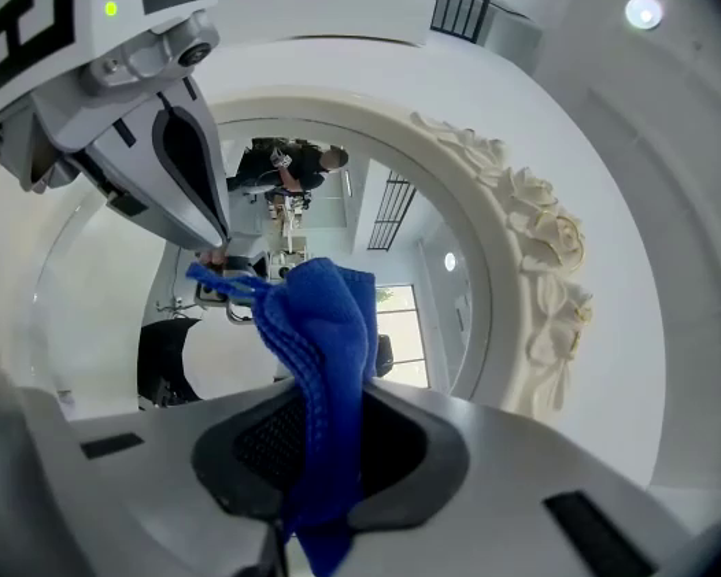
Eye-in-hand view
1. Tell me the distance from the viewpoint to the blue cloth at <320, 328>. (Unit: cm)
around 9 cm
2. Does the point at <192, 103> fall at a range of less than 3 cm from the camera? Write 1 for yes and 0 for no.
0
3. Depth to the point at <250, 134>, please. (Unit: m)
around 0.23 m
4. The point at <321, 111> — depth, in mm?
around 205 mm
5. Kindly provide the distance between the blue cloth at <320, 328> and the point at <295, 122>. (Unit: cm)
around 28 cm
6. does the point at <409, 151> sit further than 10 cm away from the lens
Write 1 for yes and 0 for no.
1
